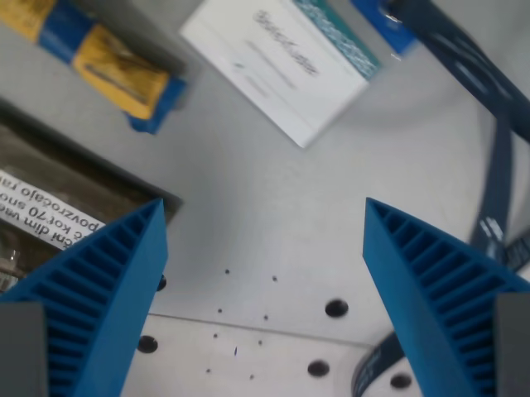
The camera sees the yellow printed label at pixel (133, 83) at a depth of 28 cm.
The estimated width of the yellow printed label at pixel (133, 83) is 3 cm.
